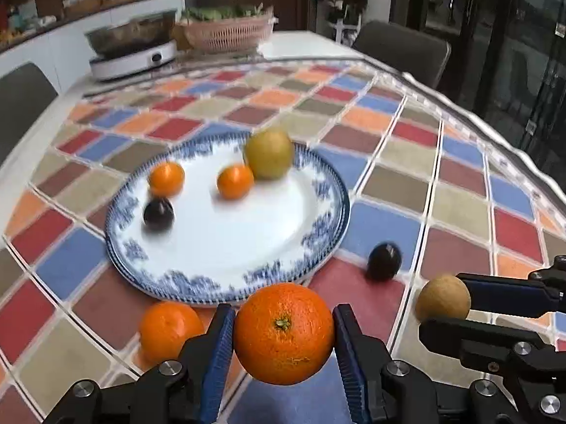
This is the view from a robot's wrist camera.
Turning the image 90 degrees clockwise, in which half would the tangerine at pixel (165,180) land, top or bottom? Top.
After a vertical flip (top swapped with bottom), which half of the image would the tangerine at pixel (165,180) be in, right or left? Left.
